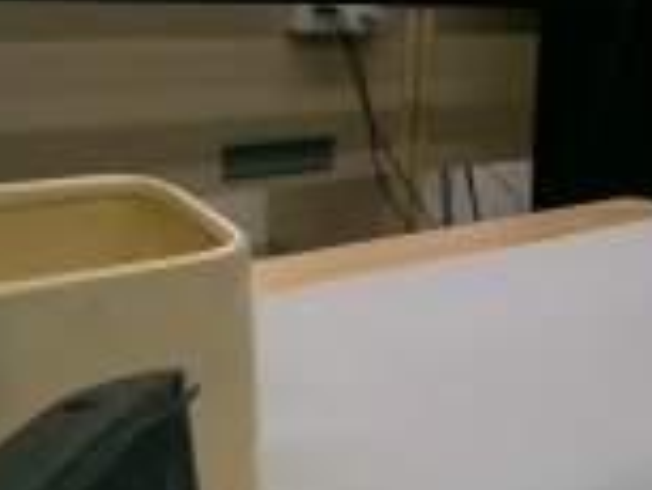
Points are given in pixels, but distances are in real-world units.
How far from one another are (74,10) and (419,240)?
98.2cm

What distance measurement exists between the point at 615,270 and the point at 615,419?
0.191 metres

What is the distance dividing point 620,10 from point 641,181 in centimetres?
30.9

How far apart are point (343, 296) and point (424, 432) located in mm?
145

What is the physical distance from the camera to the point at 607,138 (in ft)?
5.293

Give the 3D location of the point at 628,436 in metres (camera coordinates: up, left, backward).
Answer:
(-0.081, -0.128, -0.372)

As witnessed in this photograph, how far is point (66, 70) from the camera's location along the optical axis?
4.974 ft

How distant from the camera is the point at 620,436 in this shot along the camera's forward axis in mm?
372

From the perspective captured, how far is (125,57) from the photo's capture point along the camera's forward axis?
61.15 inches

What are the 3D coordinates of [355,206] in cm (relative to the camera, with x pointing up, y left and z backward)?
(8.0, -7.3, -203.7)

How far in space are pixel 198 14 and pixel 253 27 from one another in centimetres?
9.6

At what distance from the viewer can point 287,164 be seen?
5.773 ft

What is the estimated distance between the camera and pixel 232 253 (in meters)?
0.258

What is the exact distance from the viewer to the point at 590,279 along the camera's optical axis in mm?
541

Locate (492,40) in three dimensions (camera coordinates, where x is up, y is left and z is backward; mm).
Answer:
(413, -341, -1897)

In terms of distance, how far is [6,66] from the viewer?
4.829 ft

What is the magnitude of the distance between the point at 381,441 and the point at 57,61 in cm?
124.9

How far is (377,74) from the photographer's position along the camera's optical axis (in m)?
1.787

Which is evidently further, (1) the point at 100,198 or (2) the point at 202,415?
(1) the point at 100,198
